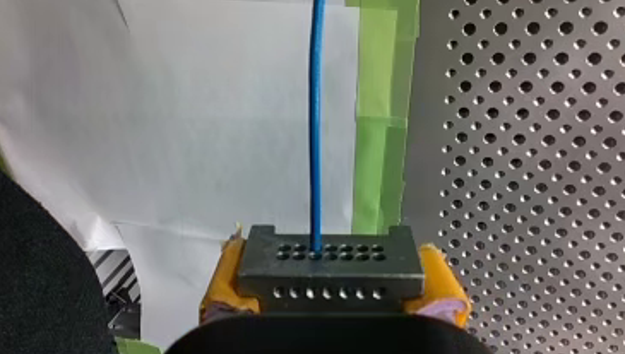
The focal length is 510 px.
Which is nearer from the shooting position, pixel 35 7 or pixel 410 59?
pixel 410 59

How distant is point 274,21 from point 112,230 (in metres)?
0.332

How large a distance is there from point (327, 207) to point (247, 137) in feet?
0.308

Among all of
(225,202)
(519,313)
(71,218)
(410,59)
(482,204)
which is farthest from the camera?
(71,218)

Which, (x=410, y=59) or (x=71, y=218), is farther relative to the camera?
(x=71, y=218)

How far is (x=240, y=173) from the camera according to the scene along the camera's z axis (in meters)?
0.477

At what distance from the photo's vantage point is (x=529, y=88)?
35.9 centimetres

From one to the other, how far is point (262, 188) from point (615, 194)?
287 millimetres

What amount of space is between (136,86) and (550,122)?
336 mm

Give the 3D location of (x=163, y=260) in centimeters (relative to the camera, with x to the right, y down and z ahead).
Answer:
(-16.9, 9.5, 58.8)

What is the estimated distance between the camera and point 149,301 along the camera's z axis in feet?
2.066

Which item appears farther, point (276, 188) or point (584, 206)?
point (276, 188)

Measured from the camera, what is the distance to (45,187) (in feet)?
1.825

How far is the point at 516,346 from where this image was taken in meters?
0.477

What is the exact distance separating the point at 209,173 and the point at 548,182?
11.60 inches

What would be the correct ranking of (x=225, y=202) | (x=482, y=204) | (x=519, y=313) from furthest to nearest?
(x=225, y=202)
(x=519, y=313)
(x=482, y=204)

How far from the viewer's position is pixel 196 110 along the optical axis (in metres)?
0.451

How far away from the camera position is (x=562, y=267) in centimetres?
42.2

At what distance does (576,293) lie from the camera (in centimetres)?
43.4

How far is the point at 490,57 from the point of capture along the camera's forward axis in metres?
0.353

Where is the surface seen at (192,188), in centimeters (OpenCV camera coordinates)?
(-11.8, 1.2, 51.0)

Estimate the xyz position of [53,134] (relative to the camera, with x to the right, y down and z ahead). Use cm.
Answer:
(-25.4, -4.2, 51.5)

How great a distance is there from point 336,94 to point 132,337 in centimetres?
44.5
